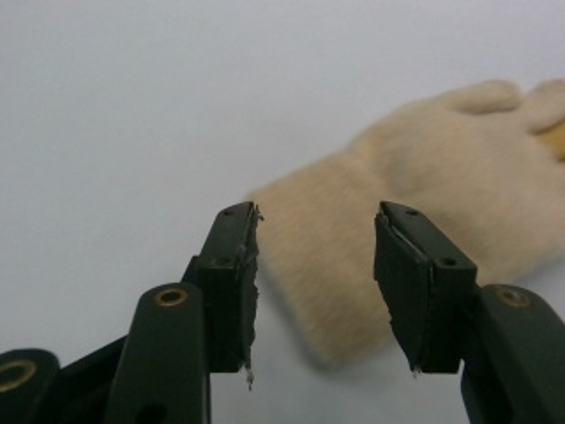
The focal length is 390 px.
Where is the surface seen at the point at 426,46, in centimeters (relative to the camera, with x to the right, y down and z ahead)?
(8.7, -10.0, 23.1)

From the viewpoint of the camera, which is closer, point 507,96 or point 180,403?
point 180,403

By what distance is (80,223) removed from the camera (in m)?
0.166

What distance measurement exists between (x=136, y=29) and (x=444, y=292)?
0.246 m

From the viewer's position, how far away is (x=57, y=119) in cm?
20.0

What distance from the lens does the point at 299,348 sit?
139 mm

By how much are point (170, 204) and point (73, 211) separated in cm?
4.3

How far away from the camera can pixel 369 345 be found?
0.104 metres

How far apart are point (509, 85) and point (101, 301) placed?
209mm

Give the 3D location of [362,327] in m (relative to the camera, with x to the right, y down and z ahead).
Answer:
(0.022, 0.031, 0.104)

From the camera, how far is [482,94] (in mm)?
176

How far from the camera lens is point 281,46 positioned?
230 millimetres

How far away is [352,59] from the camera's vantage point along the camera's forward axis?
0.735 ft

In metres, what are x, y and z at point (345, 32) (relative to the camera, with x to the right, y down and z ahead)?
(0.039, -0.111, 0.237)

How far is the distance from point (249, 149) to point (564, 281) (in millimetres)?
147

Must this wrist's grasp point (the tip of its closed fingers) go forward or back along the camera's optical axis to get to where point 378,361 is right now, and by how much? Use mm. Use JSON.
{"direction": "forward", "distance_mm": 25}

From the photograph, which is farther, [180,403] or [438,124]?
[438,124]

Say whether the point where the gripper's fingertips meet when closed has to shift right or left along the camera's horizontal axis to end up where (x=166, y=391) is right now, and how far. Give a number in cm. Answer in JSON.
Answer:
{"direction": "left", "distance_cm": 2.4}

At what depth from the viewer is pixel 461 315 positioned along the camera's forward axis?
7.1cm

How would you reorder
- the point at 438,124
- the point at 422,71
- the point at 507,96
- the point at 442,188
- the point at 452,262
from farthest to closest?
the point at 422,71 > the point at 507,96 > the point at 438,124 > the point at 442,188 > the point at 452,262

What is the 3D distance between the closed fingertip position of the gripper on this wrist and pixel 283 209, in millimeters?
28

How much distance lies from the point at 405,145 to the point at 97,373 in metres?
0.119

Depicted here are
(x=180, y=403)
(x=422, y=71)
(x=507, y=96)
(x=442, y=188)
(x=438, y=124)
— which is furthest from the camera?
(x=422, y=71)

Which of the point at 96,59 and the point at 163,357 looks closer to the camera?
the point at 163,357

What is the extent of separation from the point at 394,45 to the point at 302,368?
193 millimetres

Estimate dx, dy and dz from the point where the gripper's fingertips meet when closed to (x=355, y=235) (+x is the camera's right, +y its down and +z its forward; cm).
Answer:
(1.4, 0.1, 1.1)

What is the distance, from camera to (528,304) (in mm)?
66
